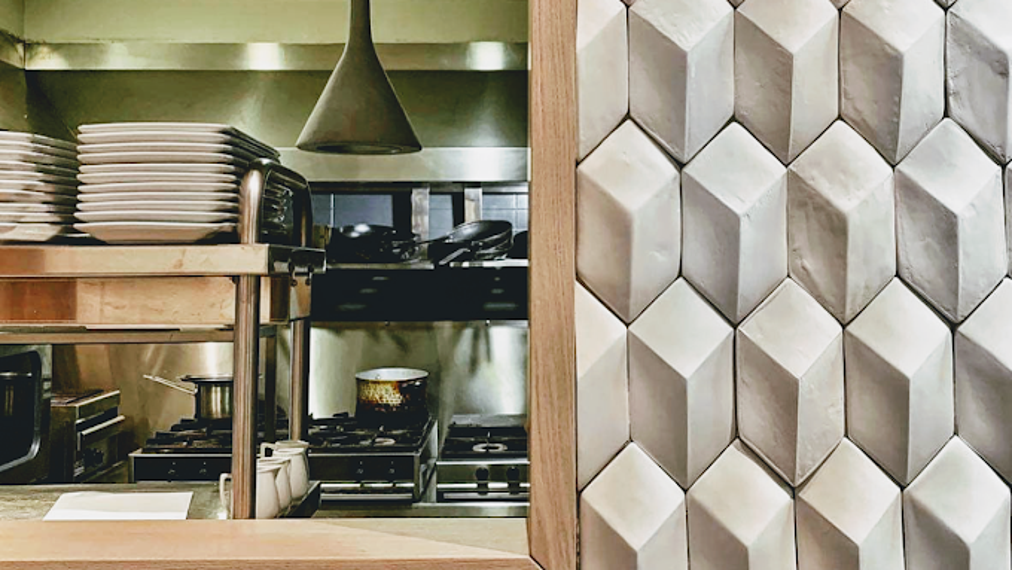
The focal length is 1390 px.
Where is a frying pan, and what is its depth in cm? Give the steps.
Pixel: (472, 241)
Endpoints: (429, 253), (512, 231)
Size in pixels = sqrt((512 - 429)**2 + (253 - 231)**2) = 86 px
Real size ~ 27.0 cm
Distance from the camera = focal length * real size / size in pixels = 1390 * 27.0 / 86 = 436.4 cm
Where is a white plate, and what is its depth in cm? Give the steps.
Pixel: (176, 139)
Endpoints: (78, 136), (277, 152)
Size in pixels = sqrt((277 - 78)**2 + (152 - 136)**2) = 200 px
Real size ~ 30.7 cm
Distance from the camera = focal length * real size / size in pixels = 1390 * 30.7 / 200 = 213.4 cm
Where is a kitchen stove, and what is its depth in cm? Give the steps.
Pixel: (329, 456)
Endpoints: (133, 453), (433, 459)
Size in pixels = sqrt((433 - 133)**2 + (459 - 453)**2) = 300 px
Real size ~ 84.7 cm
Distance from the camera = focal length * real size / size in pixels = 1390 * 84.7 / 300 = 392.4 cm
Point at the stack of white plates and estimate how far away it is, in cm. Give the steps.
Pixel: (167, 182)
Endpoints: (81, 182), (284, 188)
Size in pixels = sqrt((284 - 81)**2 + (188 - 182)**2) = 203 px
Real size ~ 31.1 cm
Distance from the camera = focal length * real size / size in pixels = 1390 * 31.1 / 203 = 213.0 cm
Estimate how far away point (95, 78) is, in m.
4.459
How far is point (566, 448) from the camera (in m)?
1.693
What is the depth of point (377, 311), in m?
4.623
